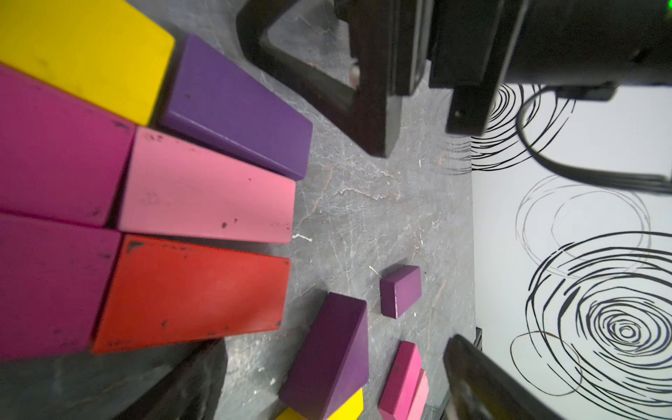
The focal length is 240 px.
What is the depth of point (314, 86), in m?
0.091
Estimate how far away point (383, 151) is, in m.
0.083
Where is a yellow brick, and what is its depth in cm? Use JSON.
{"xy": [92, 47], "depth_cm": 6.1}
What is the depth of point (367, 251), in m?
0.189
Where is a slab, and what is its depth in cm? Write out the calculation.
Pixel: (194, 193)
Edge pixels: (127, 178), (293, 209)
Size in the image = √((293 − 127)² + (209 − 178)²) = 169 px
Real size ≈ 5.9 cm
Depth = focal length × real size ÷ size in the image = 240 × 5.9 ÷ 169 = 8.4 cm
